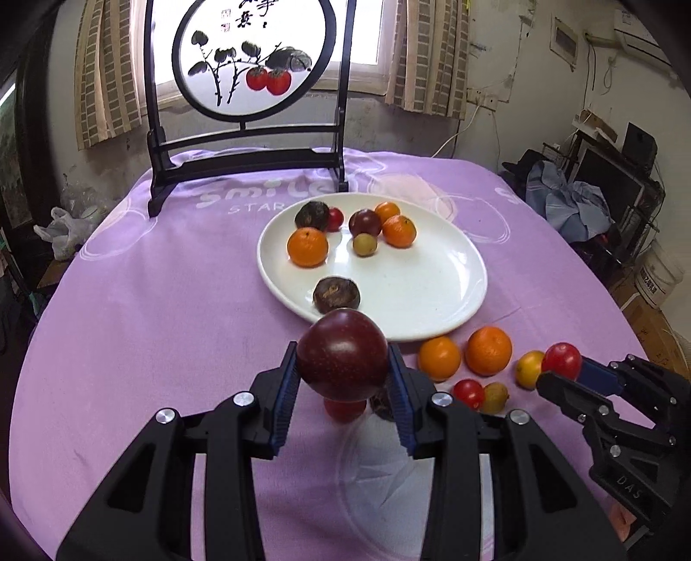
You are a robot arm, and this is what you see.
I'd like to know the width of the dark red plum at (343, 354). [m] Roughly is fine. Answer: 0.04 m or so.
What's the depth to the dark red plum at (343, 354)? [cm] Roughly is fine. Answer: Around 10 cm.
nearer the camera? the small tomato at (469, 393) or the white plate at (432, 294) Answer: It looks like the small tomato is nearer.
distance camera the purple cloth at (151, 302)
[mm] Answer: Somewhere near 238 mm.
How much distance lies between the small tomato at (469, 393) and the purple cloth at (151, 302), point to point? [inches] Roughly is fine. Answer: I'd say 13 in.
